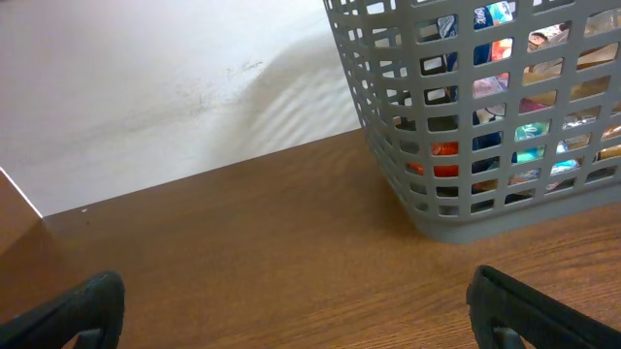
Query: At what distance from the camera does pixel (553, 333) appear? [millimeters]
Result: 63 millimeters
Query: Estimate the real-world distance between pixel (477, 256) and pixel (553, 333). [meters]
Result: 0.265 meters
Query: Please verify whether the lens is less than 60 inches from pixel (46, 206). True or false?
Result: True
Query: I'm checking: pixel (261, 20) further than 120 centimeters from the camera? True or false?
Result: False
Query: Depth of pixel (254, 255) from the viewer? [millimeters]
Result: 382 millimeters
